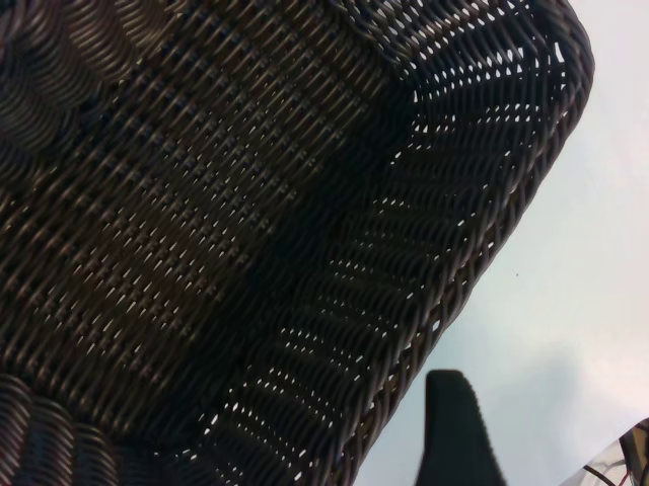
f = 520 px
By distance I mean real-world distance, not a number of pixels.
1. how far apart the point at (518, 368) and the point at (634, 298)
roughly 9.3 centimetres
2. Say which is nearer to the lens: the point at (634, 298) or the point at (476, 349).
the point at (476, 349)
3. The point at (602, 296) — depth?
roughly 29.8 centimetres
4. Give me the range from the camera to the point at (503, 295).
roughly 26.3 centimetres
